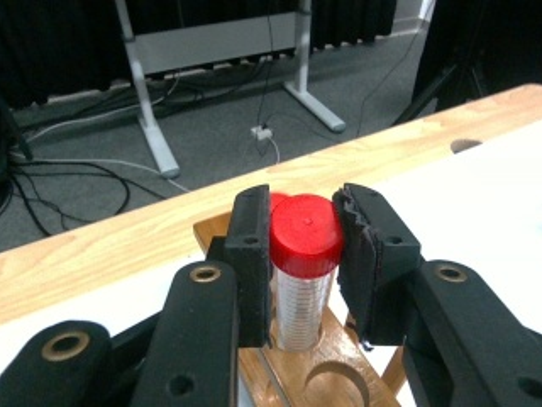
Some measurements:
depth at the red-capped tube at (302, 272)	9 centimeters
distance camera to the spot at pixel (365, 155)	43 centimeters
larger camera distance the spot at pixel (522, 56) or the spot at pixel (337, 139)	the spot at pixel (337, 139)
